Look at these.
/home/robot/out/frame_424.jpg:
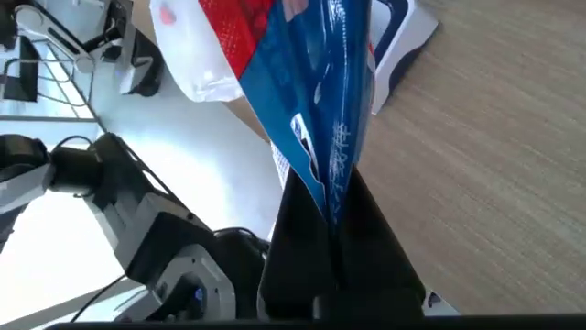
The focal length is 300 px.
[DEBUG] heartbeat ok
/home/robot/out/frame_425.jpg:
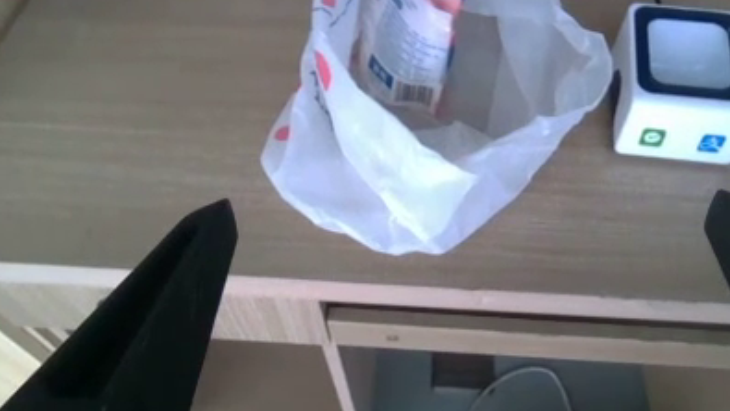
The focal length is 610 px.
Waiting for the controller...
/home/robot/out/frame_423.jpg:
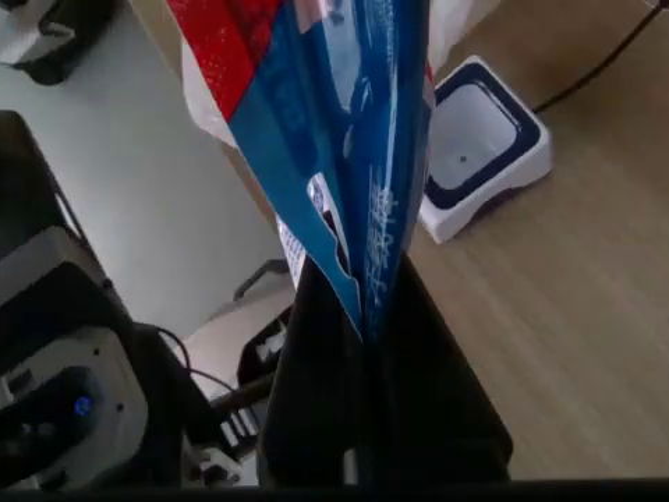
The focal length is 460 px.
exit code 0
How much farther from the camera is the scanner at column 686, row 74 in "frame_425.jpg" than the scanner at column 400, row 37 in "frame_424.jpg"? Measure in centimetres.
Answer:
17 cm
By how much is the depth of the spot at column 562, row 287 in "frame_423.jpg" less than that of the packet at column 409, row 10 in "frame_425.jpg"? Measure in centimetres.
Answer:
10 cm
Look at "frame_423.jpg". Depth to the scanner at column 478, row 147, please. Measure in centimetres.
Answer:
33 cm
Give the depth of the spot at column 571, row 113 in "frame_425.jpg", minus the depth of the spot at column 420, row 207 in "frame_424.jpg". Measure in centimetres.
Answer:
9 cm
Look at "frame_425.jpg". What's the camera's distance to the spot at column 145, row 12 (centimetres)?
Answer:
58 cm
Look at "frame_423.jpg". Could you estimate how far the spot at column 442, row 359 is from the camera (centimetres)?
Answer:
8 cm
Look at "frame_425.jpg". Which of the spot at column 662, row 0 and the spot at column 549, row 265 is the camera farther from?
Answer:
The spot at column 662, row 0
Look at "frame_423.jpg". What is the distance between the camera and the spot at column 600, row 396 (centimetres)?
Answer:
32 cm
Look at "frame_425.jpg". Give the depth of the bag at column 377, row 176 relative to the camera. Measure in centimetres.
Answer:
37 cm
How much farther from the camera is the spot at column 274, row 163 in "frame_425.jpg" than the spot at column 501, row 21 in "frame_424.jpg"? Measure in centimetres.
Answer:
18 cm
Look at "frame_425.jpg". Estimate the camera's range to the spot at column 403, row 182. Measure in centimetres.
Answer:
36 cm
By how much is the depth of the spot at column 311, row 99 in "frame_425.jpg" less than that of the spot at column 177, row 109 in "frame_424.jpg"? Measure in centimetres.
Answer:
152 cm
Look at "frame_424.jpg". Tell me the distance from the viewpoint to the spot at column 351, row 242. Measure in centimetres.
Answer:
8 cm
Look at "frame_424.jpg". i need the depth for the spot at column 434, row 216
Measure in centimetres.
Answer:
28 cm
